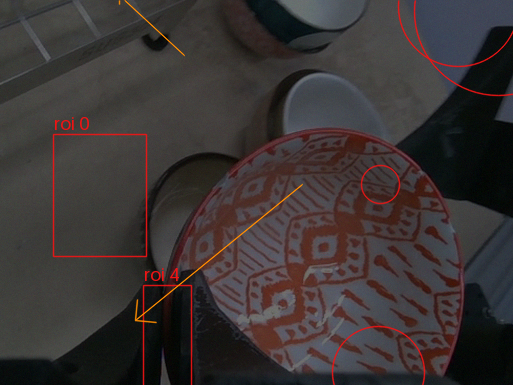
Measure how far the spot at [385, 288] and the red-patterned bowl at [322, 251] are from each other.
2.8 cm

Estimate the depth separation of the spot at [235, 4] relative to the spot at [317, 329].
18.3 cm

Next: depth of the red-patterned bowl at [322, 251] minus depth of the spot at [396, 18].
-43.3 cm

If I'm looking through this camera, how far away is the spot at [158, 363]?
8.6 cm

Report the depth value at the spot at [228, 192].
16.1 cm

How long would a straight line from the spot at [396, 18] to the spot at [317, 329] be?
54.4 cm

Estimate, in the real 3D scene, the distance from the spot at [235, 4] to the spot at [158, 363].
33.3 cm

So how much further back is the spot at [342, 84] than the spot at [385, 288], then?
19.4 cm

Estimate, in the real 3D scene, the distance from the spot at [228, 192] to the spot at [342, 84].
24.8 cm

